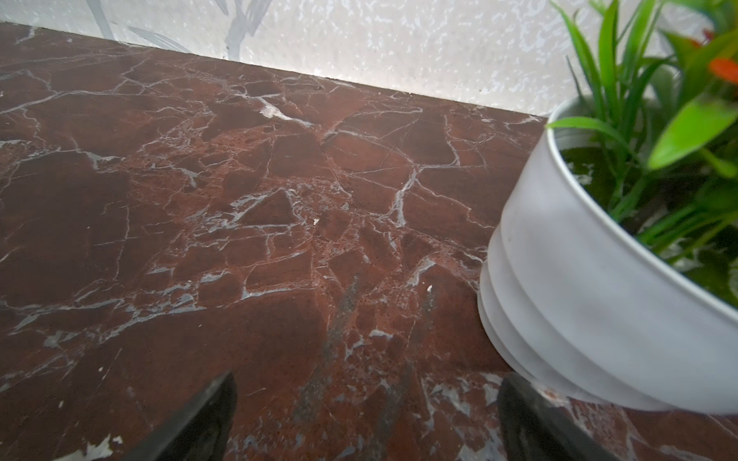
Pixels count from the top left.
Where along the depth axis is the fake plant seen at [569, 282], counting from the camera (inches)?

3.9 in

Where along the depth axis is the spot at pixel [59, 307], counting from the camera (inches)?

6.3 in

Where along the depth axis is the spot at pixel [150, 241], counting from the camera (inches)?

7.6 in

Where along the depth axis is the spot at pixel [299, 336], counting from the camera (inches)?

6.5 in

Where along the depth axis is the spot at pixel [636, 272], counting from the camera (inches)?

3.1 in

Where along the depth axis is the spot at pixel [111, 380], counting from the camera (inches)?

5.5 in

